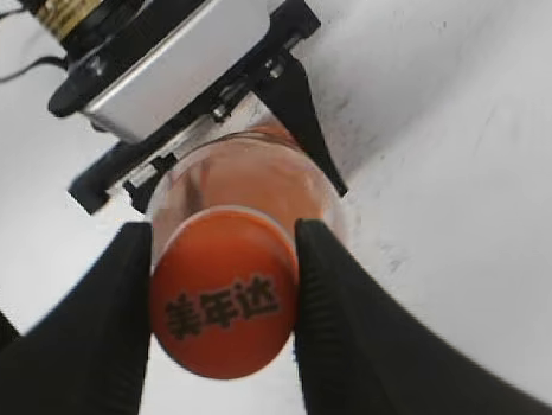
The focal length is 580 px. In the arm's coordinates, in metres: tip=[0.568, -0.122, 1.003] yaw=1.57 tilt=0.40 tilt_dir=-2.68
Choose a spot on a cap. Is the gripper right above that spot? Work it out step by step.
Cap: at (222, 308)
Where the gripper would land: (225, 271)
Error right in the image ≈ 0.003 m
Error up in the image ≈ 0.000 m
Image right, in the arm's axes = (cos(yaw), sin(yaw)) = (cos(1.57), sin(1.57)) = (0.001, 1.000)
Image up, in the arm's axes = (-sin(yaw), cos(yaw)) = (-1.000, 0.001)
Move = error right * image right + error up * image up = 0.003 * (0.001, 1.000) + 0.000 * (-1.000, 0.001) = (0.000, 0.003) m
Target = tip + move = (0.568, -0.122) + (0.000, 0.003) = (0.568, -0.119) m
Length of the move = sqrt(0.000^2 + 0.003^2) = 0.003 m
Lined up (within 0.02 m)? 0.003 < 0.02, so yes
